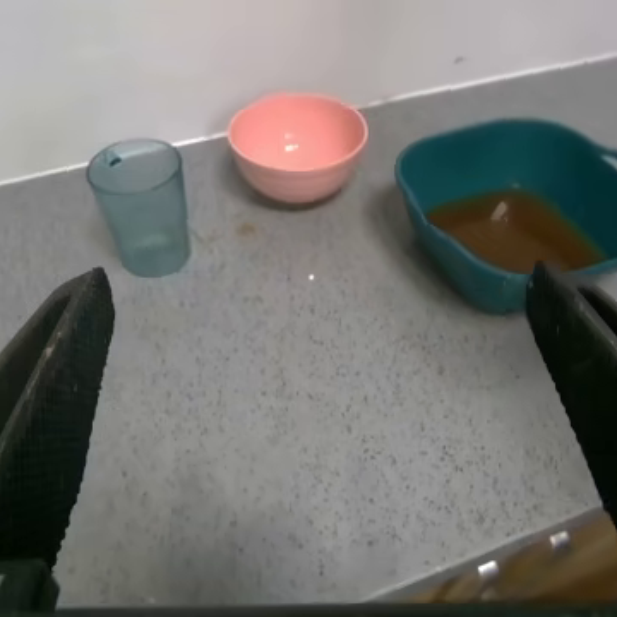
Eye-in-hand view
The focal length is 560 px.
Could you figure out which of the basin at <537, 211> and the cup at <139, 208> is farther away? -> The basin.
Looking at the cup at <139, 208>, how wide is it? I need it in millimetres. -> 76 mm.
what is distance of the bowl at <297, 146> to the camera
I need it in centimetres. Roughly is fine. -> 64 cm.
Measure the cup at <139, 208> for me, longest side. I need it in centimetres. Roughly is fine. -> 13 cm.
